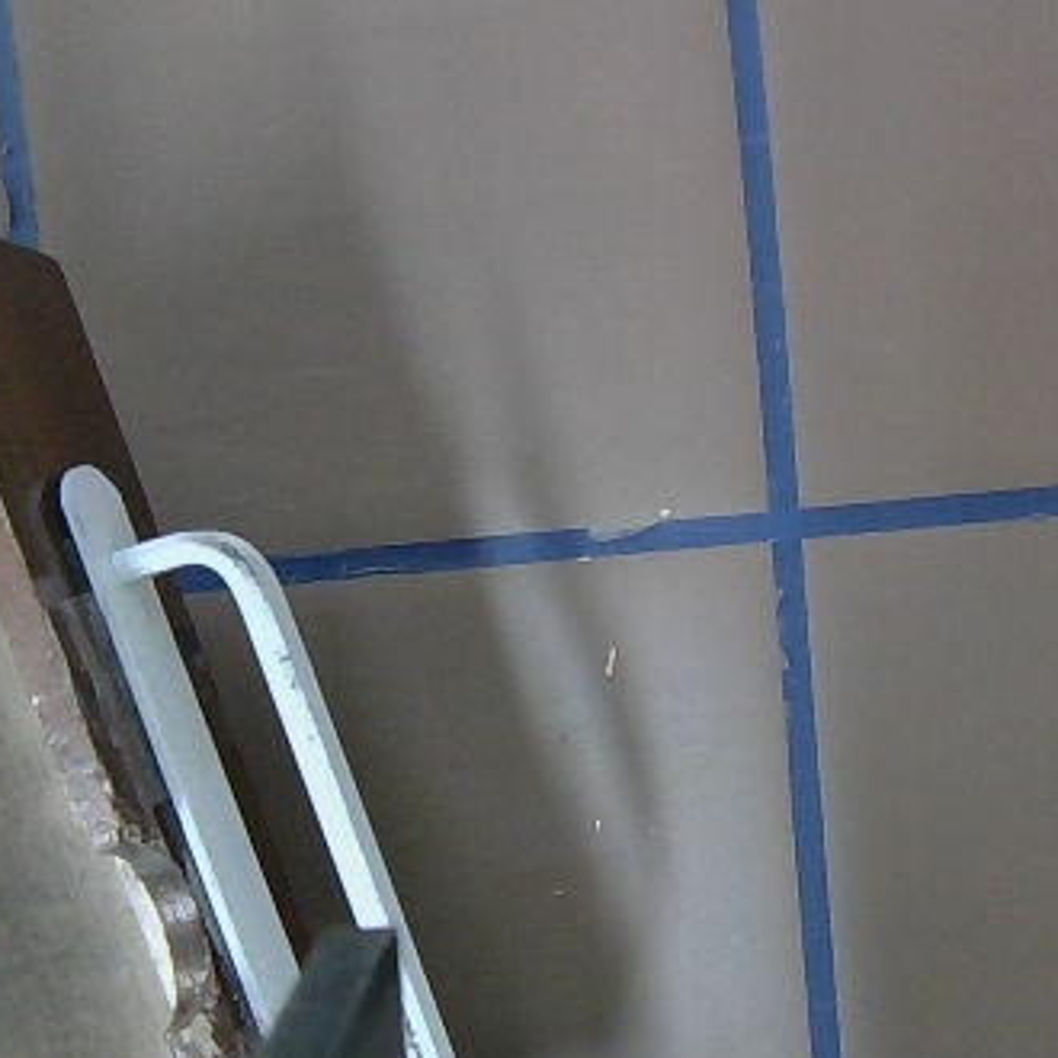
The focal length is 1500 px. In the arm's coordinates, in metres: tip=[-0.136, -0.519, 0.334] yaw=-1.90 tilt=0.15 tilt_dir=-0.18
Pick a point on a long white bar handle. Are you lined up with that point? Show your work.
Long white bar handle: pixel (120, 565)
Going straight down, the gripper lands at: (789, 671)
Offset right in the image: about -0.155 m
Offset up in the image: about 0.040 m
Image right, in the arm's axes = (cos(yaw), sin(yaw)) = (cos(-1.90), sin(-1.90)) = (-0.323, -0.946)
Image up, in the arm's axes = (-sin(yaw), cos(yaw)) = (0.946, -0.323)
Move = offset right * image right + offset up * image up = -0.155 * (-0.323, -0.946) + 0.040 * (0.946, -0.323) = (0.088, 0.134) m
Target = tip + move = (-0.136, -0.519) + (0.088, 0.134) = (-0.048, -0.385) m
Length of the move = sqrt(0.088^2 + 0.134^2) = 0.160 m
Lined up (within 0.02 m)? 0.160 >= 0.02, so no
